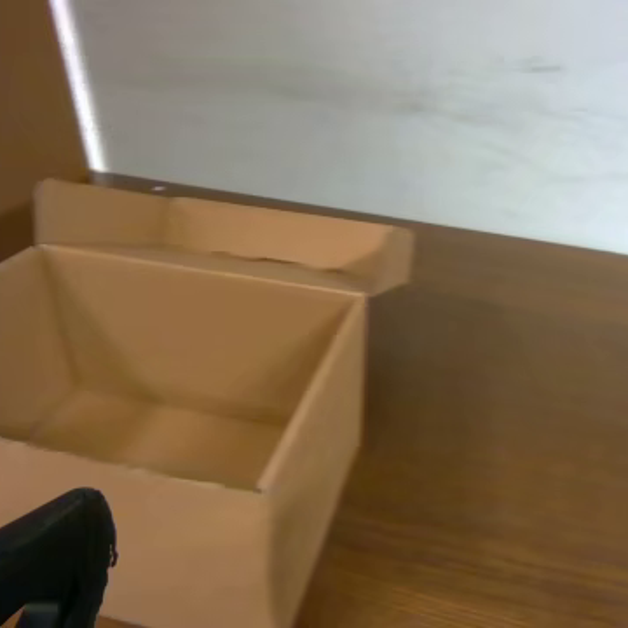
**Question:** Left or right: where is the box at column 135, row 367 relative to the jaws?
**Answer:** Left.

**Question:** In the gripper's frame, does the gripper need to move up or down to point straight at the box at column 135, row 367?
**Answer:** Move the gripper down.

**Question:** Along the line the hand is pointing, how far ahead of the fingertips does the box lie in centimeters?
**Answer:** That'd be 23 centimetres.

